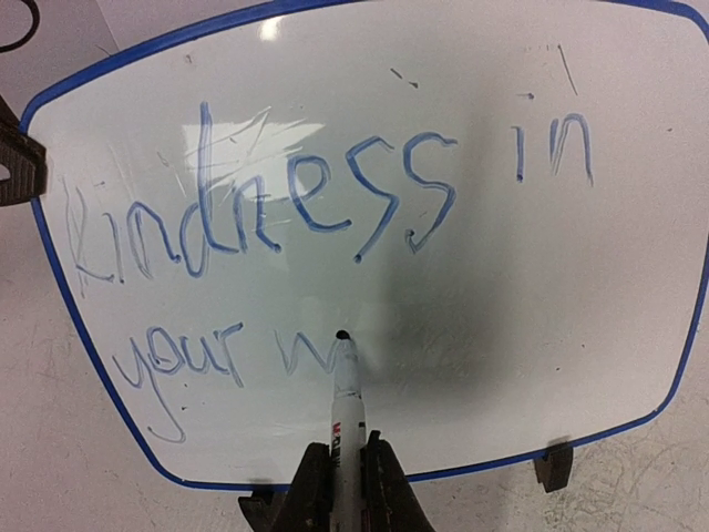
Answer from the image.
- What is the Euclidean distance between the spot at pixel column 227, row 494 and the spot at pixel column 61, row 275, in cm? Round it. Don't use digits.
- Sixteen centimetres
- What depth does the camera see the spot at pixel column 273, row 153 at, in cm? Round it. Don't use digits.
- Twelve centimetres
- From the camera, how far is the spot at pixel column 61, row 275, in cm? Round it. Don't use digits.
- Thirteen centimetres
